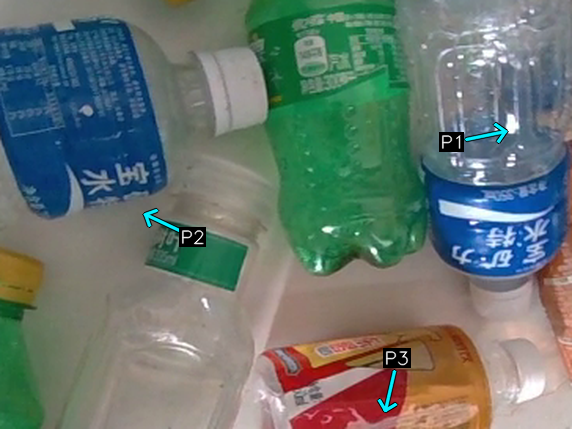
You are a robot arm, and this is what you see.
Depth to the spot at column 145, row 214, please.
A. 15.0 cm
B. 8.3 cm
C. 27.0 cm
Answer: C.
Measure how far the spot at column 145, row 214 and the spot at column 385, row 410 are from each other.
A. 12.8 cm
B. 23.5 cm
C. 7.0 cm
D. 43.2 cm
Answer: A.
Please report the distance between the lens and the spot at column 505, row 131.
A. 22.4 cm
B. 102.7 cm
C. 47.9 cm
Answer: A.
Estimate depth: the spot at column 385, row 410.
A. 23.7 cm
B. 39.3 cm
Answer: A.
